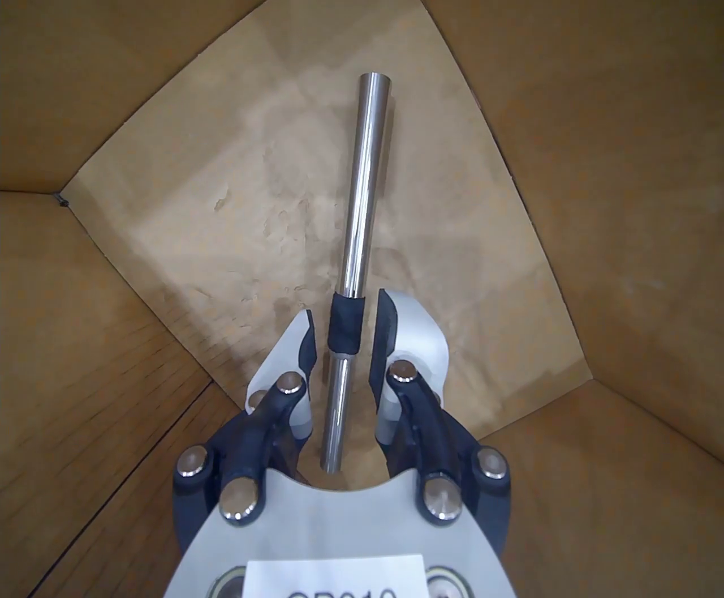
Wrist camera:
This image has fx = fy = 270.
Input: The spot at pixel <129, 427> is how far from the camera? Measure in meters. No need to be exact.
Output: Around 0.12 m.
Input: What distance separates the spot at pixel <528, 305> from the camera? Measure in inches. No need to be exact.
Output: It's about 7 in away.
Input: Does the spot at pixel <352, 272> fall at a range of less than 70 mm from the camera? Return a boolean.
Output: False
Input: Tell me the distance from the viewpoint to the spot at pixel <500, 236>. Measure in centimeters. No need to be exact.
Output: Maybe 16 cm.
